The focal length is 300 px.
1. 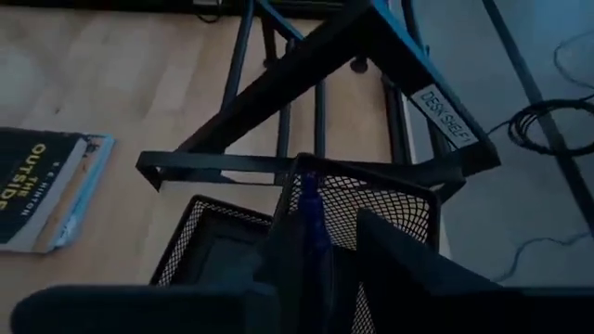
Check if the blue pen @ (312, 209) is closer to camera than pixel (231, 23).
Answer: yep
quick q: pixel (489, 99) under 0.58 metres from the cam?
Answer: nope
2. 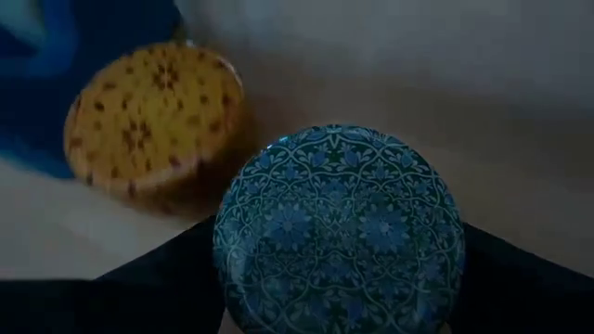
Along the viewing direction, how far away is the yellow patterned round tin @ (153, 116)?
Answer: 0.098 metres.
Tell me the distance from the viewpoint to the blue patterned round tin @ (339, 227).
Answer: Approximately 0.071 metres.
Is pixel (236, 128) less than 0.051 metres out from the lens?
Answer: nope
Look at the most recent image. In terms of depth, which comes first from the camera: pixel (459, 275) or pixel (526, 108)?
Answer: Pixel (459, 275).
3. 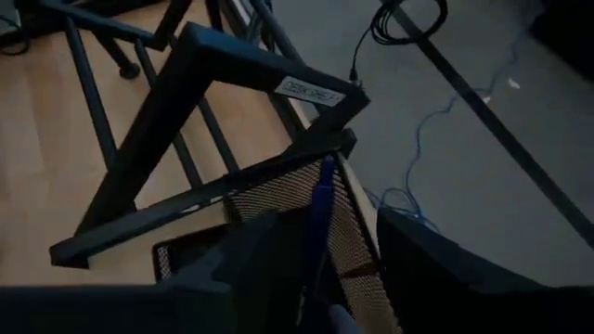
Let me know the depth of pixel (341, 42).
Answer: 1.418 metres, roughly.
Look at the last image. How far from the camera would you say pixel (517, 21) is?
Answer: Around 1.516 metres.
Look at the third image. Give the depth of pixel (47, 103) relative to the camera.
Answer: Close to 0.425 metres.
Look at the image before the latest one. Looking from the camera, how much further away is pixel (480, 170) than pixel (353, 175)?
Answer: 0.049 metres behind.
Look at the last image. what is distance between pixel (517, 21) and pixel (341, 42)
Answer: roughly 0.937 metres
